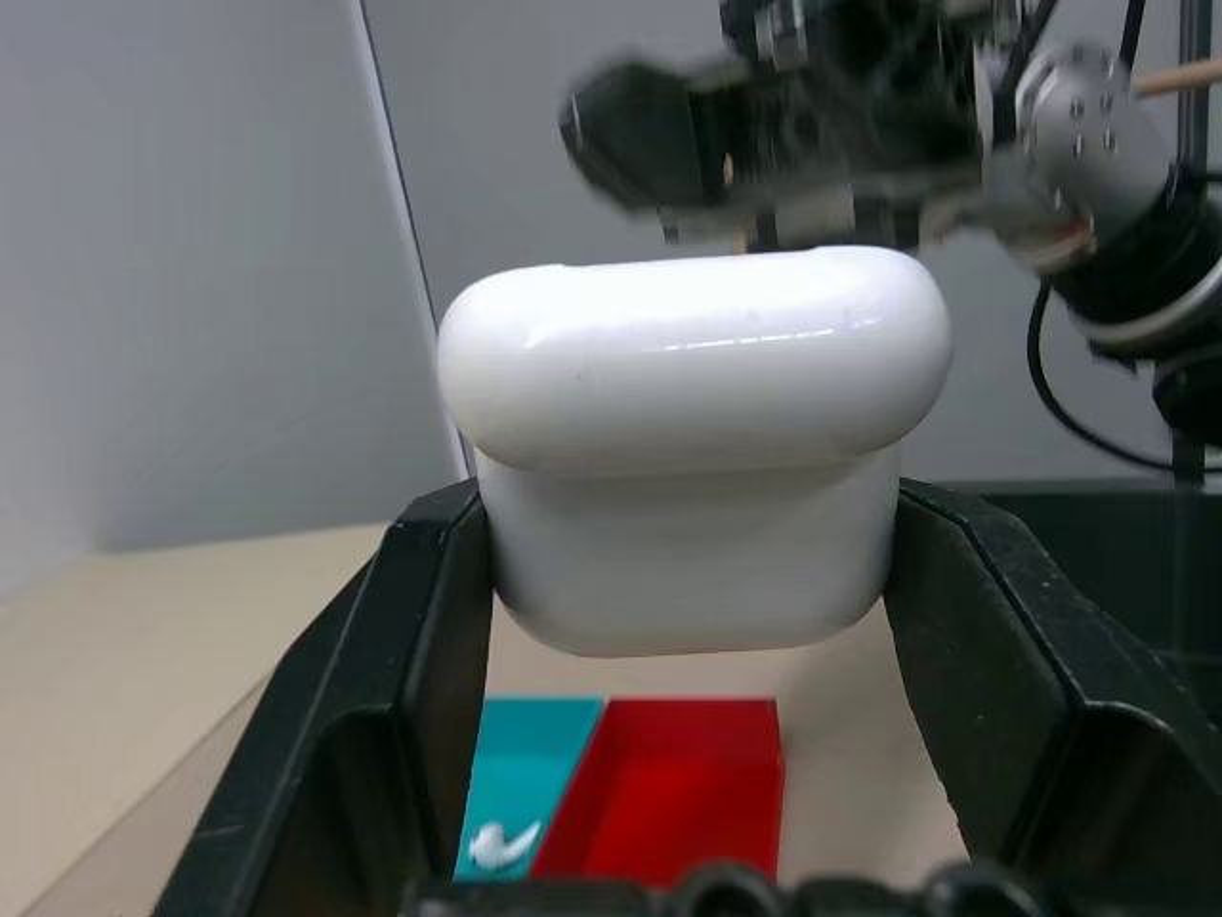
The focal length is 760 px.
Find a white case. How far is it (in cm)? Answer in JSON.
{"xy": [684, 428], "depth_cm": 7.3}
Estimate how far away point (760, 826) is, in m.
0.275
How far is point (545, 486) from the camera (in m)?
0.084
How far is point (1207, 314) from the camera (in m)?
0.263
